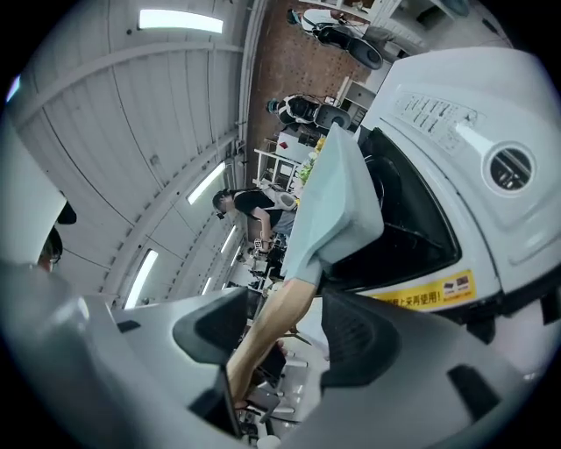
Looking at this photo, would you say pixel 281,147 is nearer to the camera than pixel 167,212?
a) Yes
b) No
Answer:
b) No
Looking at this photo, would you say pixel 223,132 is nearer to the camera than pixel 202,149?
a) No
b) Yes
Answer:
a) No
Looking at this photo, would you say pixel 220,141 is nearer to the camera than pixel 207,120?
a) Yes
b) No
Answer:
b) No
